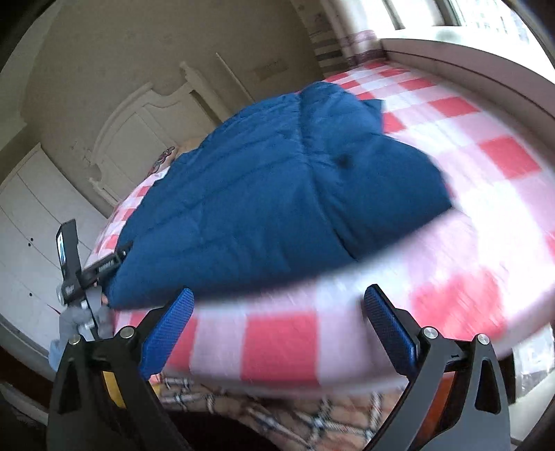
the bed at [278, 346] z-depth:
131 millimetres
